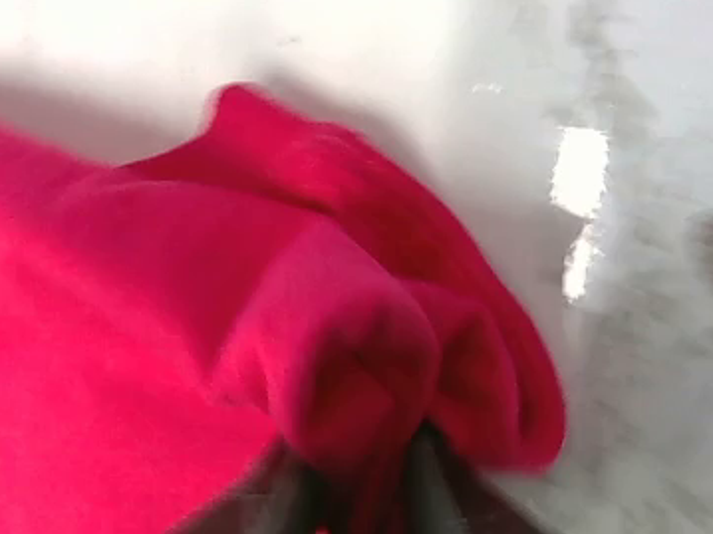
greater camera distance (the point at (x=237, y=354), the point at (x=56, y=233)): The point at (x=56, y=233).
the point at (x=2, y=358) depth (from camera): 192 millimeters.
distance from camera to the point at (x=74, y=8): 187 millimeters.
the point at (x=36, y=183) depth beyond the point at (x=473, y=221): 37 millimeters.
sensor-to-point at (x=547, y=352) distance: 130 millimeters.
the point at (x=36, y=183) to the point at (x=56, y=233) dist: 17 millimeters.
